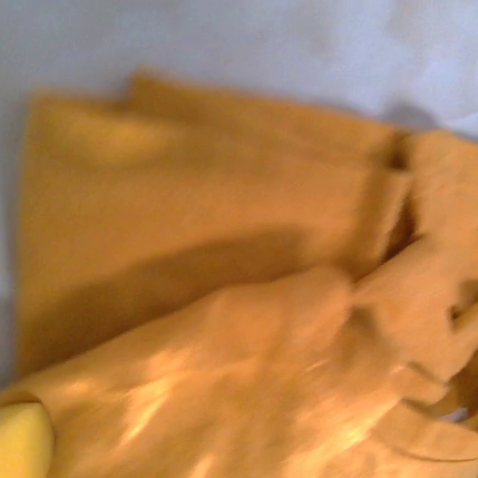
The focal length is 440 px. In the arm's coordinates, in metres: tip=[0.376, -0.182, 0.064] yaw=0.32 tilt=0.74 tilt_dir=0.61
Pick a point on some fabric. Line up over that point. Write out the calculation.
Fabric: at (266, 285)
Going straight down, the gripper lands at: (204, 383)
Offset right in the image ≈ 0.024 m
Offset up in the image ≈ 0.021 m
Image right, in the arm's axes = (cos(yaw), sin(yaw)) = (cos(0.32), sin(0.32)) = (0.949, 0.315)
Image up, in the arm's axes = (-sin(yaw), cos(yaw)) = (-0.315, 0.949)
Move = offset right × image right + offset up × image up = 0.024 × (0.949, 0.315) + 0.021 × (-0.315, 0.949) = (0.016, 0.027) m
Goal = tip + move = (0.376, -0.182) + (0.016, 0.027) = (0.392, -0.155) m
Length of the move = √(0.016² + 0.027²) = 0.031 m
Lined up before the move (within 0.02 m)? 0.031 ≥ 0.02, so no
